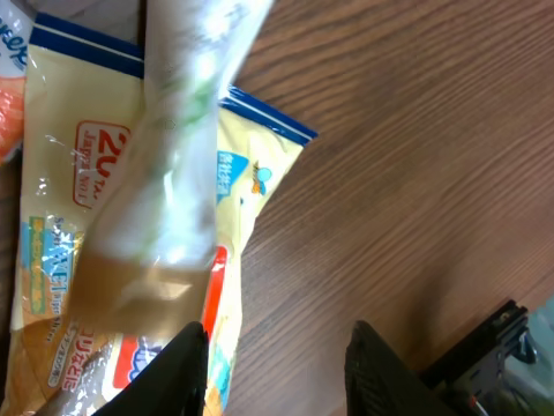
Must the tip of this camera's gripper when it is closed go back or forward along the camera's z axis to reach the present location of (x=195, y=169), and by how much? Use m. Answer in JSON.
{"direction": "forward", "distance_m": 0.073}

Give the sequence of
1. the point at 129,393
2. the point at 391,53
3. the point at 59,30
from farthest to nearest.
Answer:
the point at 391,53 > the point at 59,30 > the point at 129,393

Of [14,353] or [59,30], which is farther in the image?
[14,353]

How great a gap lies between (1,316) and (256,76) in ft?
0.571

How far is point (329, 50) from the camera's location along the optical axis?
0.208 meters

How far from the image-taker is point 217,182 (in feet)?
0.589

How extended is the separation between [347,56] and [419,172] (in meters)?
0.109

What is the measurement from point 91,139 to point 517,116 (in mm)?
317

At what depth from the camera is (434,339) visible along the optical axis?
0.380 meters

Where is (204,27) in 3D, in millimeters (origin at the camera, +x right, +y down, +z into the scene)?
(-30, -76, 157)

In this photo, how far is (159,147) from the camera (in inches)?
6.24

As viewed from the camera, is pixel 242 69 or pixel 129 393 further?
pixel 242 69

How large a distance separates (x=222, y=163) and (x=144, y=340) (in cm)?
9.2

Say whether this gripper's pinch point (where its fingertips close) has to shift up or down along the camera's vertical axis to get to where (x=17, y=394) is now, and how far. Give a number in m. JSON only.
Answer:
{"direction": "down", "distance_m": 0.052}

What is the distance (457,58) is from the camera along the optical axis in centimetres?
25.3

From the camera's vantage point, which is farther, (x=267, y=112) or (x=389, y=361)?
(x=267, y=112)

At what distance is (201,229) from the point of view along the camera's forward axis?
0.568 feet

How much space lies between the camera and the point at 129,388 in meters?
0.063

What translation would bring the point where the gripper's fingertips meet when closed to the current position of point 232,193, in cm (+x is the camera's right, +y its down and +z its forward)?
(-1.9, -4.1, 8.8)

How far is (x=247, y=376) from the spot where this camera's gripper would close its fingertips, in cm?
20.3

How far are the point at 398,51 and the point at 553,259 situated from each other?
1.173 feet

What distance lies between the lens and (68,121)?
0.471ft

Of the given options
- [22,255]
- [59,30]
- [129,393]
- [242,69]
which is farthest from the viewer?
[242,69]

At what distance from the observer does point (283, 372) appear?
293mm

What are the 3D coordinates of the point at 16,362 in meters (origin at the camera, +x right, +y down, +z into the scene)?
(-0.122, 0.072, 0.172)

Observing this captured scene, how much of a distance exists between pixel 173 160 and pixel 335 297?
0.586ft

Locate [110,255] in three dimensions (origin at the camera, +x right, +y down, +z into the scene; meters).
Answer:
(-0.075, 0.022, 0.167)
